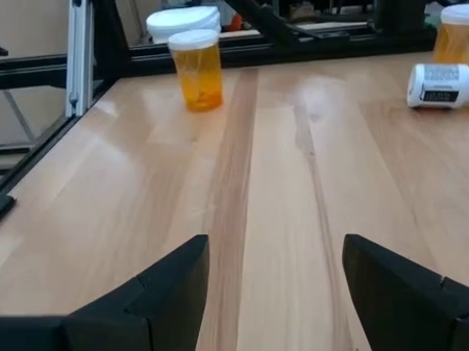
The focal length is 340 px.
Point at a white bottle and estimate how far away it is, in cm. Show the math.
Pixel: (446, 86)
Edge pixels: (459, 106), (460, 64)
Apparent size = √((460 − 459)² + (106 − 64)²) = 42 px
True size ≈ 3.2 cm
Depth = focal length × true size ÷ apparent size = 340 × 3.2 ÷ 42 = 25.9 cm
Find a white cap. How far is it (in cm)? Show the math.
Pixel: (196, 40)
Edge pixels: (167, 43), (218, 36)
Apparent size = √((218 − 167)² + (43 − 36)²) = 51 px
True size ≈ 4.5 cm
Depth = focal length × true size ÷ apparent size = 340 × 4.5 ÷ 51 = 30.0 cm
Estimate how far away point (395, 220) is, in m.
0.19
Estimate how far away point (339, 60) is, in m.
0.40
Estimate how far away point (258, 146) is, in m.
0.27
